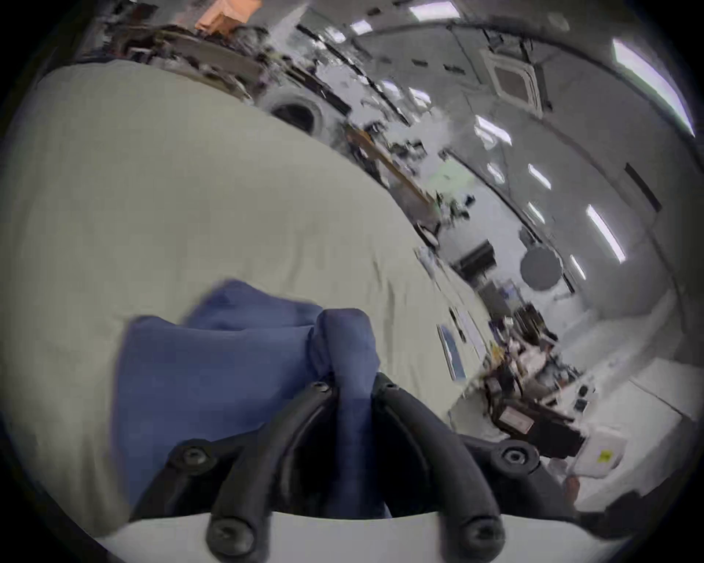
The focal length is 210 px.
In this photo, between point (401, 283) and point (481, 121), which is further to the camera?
point (481, 121)

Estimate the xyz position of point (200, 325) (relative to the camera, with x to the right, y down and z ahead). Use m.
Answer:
(-0.120, 0.034, 0.135)

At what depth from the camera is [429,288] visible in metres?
0.627

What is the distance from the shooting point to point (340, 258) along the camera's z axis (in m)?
0.355

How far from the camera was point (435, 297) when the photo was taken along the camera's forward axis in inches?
24.34

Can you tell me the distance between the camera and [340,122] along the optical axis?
1.214 meters

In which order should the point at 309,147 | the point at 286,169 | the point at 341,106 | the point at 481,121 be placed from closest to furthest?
the point at 286,169 → the point at 309,147 → the point at 341,106 → the point at 481,121

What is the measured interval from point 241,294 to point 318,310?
91mm

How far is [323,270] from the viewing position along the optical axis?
0.302 m

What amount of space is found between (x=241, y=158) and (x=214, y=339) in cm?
34.5

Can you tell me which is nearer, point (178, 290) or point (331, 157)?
point (178, 290)

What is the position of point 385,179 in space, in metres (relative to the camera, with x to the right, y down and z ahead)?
(0.767, -2.348, 4.378)

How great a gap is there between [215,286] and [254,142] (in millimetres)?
415

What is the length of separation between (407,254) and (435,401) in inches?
18.77

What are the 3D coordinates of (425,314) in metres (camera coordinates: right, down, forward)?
(0.176, 0.079, 0.482)

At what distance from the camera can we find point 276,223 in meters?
0.284

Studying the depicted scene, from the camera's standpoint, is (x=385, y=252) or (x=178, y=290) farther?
(x=385, y=252)

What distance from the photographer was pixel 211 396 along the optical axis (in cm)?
8.7

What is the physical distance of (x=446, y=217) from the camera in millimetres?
3802

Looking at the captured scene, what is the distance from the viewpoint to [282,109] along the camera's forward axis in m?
1.023

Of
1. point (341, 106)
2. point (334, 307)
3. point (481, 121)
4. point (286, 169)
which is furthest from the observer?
point (481, 121)

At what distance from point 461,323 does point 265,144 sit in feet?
2.687

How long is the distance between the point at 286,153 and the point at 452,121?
7.403 m
